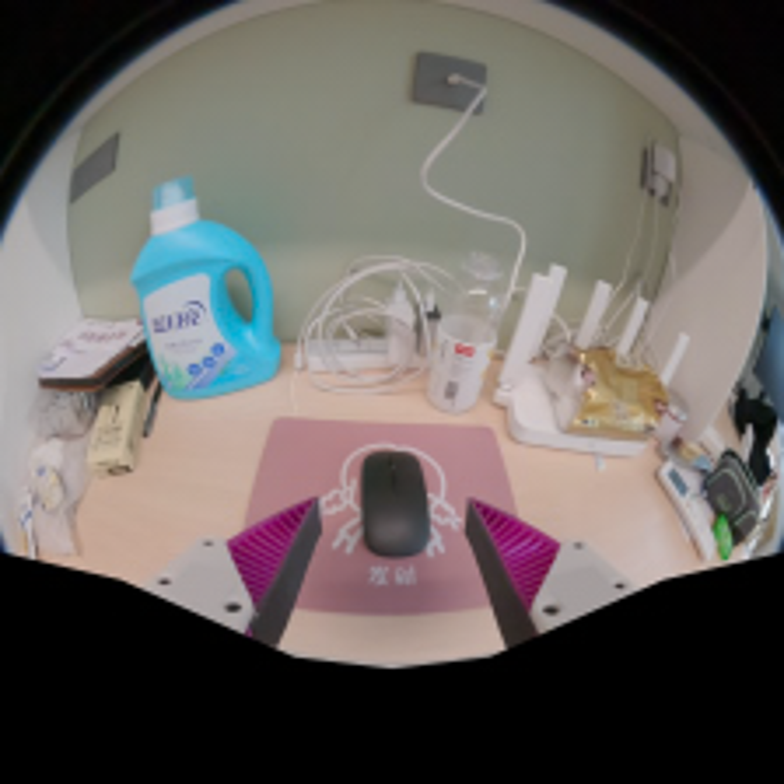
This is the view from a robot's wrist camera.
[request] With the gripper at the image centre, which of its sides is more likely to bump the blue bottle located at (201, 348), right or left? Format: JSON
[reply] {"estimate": "left"}
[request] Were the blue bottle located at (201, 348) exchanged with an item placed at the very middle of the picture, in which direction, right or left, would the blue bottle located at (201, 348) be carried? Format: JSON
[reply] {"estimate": "right"}
